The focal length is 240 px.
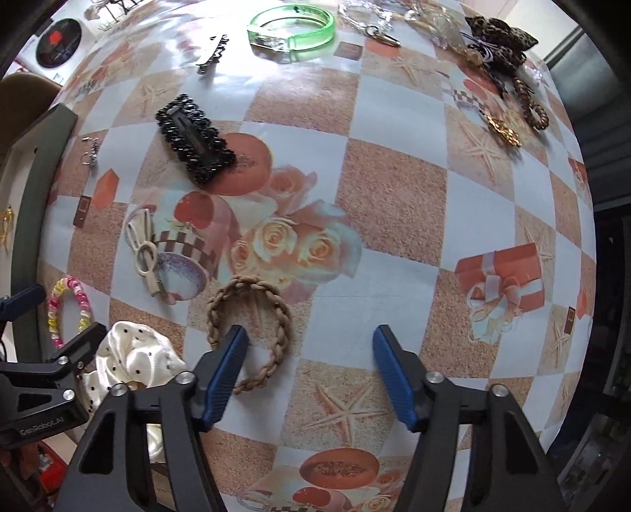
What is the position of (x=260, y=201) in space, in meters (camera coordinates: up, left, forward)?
(0.037, 0.026, 0.126)

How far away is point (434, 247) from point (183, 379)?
138 mm

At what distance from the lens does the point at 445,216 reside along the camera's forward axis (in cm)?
12.6

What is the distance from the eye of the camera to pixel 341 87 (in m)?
0.130

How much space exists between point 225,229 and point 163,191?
2.07 inches

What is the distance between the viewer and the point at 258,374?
0.119m

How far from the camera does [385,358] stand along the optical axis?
99 mm

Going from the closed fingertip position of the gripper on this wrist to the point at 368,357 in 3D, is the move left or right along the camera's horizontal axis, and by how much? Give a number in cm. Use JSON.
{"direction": "right", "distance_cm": 3.1}

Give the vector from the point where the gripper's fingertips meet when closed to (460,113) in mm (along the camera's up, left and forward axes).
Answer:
(155, -114, 1)

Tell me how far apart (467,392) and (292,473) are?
0.408ft

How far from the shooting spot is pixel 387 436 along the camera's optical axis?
0.394 ft

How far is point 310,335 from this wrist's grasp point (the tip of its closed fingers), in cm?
0.7

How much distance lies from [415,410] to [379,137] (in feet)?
0.466

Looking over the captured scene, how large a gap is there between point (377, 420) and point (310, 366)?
0.183 ft

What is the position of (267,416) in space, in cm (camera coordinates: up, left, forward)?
(-8.5, 2.4, 12.0)

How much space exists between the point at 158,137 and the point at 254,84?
77mm

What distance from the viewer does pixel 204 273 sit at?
124mm

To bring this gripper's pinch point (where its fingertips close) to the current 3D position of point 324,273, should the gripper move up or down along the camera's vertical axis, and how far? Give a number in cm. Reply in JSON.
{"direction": "up", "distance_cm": 3.4}

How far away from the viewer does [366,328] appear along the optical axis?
0.404ft

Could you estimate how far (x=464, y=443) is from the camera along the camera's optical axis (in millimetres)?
119

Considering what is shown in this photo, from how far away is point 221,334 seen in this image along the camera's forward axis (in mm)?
122

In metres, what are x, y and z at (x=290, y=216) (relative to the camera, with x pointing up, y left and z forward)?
(0.028, 0.010, 0.126)
